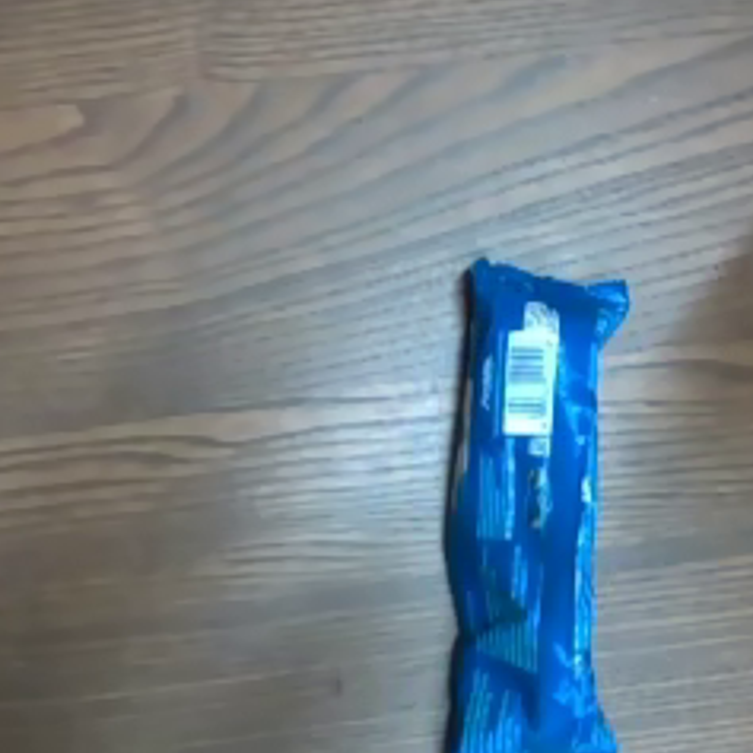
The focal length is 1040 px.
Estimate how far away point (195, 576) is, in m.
0.39
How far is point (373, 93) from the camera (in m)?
0.40
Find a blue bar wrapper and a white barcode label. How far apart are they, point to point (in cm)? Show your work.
Blue bar wrapper: pixel (529, 729), depth ≈ 36.7 cm
White barcode label: pixel (529, 344), depth ≈ 37.0 cm
Offset in the image plane ≈ 13.7 cm
Depth offset = 37.0 − 36.7 = 0.3 cm
Total distance = √(offset in the image plane² + depth offset²) = √(13.7² + 0.3²) = 13.7 cm
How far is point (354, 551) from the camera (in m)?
0.39
